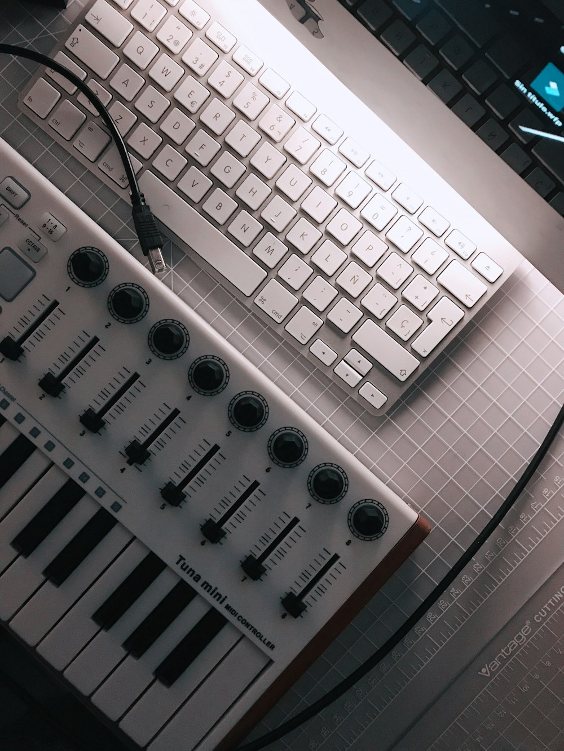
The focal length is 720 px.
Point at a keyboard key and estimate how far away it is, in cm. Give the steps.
Pixel: (202, 236)
Edge pixels: (141, 178), (256, 287)
Size in the image = √((256 - 141)² + (287 - 178)²) = 158 px
Real size ≈ 9.1 cm
Depth = focal length × real size / size in the image = 720 × 9.1 / 158 = 41.5 cm
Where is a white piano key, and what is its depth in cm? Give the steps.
Pixel: (85, 609)
Edge pixels: (49, 662), (141, 543)
Size in the image = √((141 - 49)² + (662 - 543)²) = 150 px
Real size ≈ 7.6 cm
Depth = focal length × real size / size in the image = 720 × 7.6 / 150 = 36.5 cm
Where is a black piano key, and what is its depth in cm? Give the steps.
Pixel: (128, 591)
Edge pixels: (98, 625), (159, 558)
Size in the image = √((159 - 98)² + (625 - 558)²) = 91 px
Real size ≈ 4.6 cm
Depth = focal length × real size / size in the image = 720 × 4.6 / 91 = 36.4 cm
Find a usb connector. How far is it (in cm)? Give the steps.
Pixel: (149, 236)
Edge pixels: (141, 195), (160, 273)
Size in the image = √((160 - 141)² + (273 - 195)²) = 80 px
Real size ≈ 4.5 cm
Depth = focal length × real size / size in the image = 720 × 4.5 / 80 = 40.5 cm
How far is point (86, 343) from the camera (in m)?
0.371
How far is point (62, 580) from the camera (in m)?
0.366
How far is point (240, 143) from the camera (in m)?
0.409
